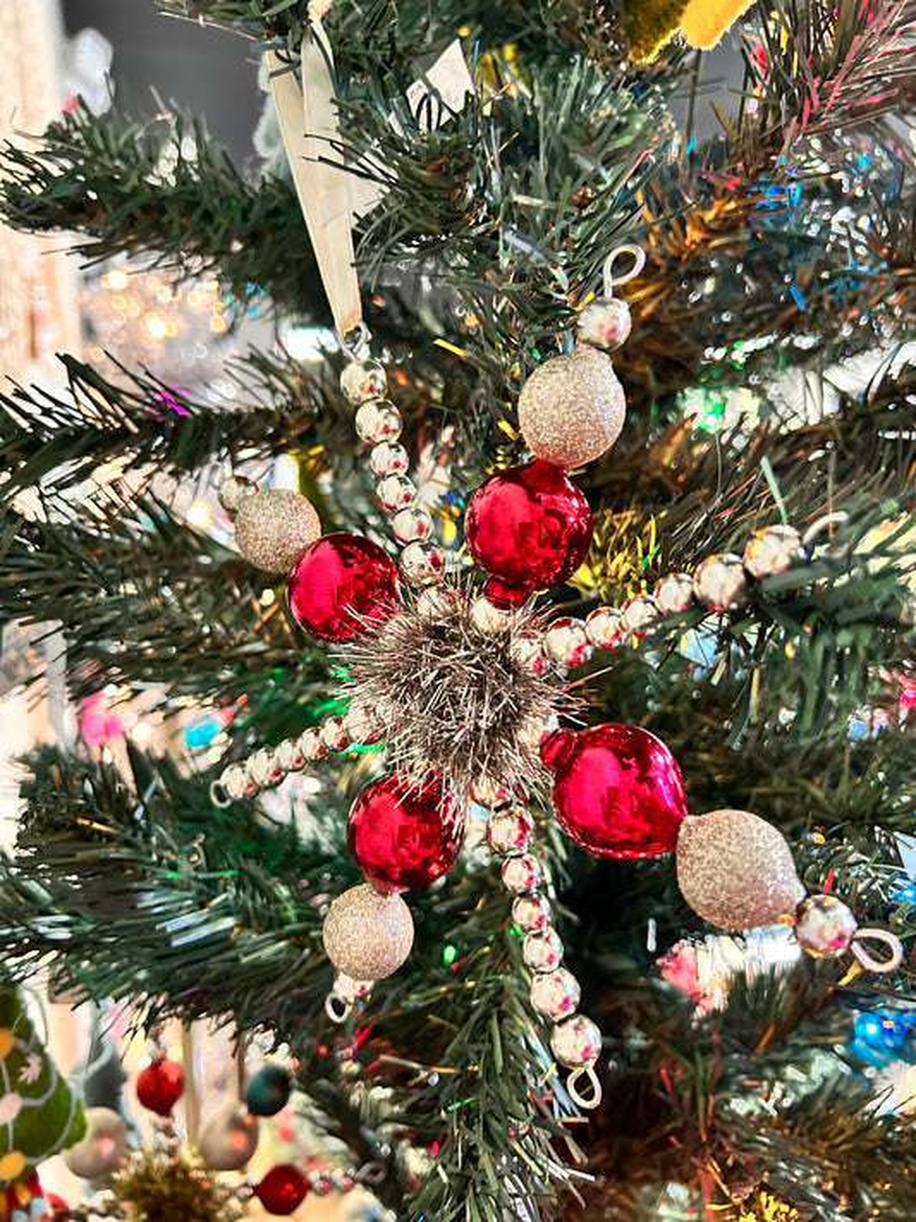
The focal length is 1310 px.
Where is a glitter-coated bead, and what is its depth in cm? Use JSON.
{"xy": [368, 934], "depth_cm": 23.6}
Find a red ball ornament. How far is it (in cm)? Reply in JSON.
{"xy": [526, 530], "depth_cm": 21.8}
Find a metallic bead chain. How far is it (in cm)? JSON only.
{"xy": [545, 947], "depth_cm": 22.3}
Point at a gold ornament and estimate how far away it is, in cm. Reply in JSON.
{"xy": [736, 870], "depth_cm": 20.1}
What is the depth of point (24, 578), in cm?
28.2
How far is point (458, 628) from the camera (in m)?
0.228
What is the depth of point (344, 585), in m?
0.244
